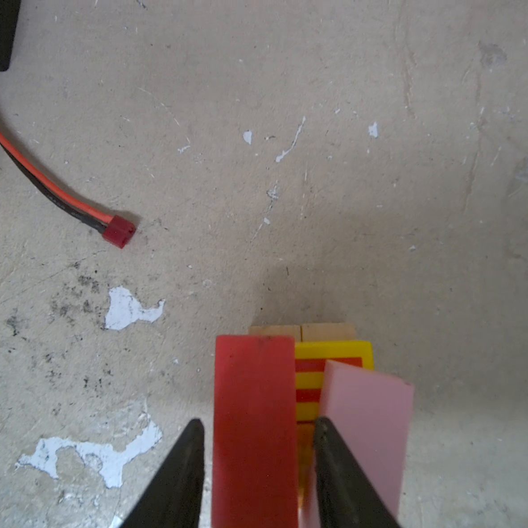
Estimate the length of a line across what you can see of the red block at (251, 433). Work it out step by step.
Physical size ~ 2.9 cm
Edges: (213, 433), (295, 433)
Size in pixels = 295 - 213 = 82 px
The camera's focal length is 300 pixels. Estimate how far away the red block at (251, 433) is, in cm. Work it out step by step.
Distance from the camera = focal length * physical size / size in pixels = 300 * 2.9 / 82 = 10.6 cm
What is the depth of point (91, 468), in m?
0.145
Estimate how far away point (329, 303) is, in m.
0.156
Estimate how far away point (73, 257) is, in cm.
16.2
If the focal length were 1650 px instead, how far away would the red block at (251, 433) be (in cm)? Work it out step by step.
Distance from the camera = focal length * physical size / size in pixels = 1650 * 2.9 / 82 = 58.4 cm
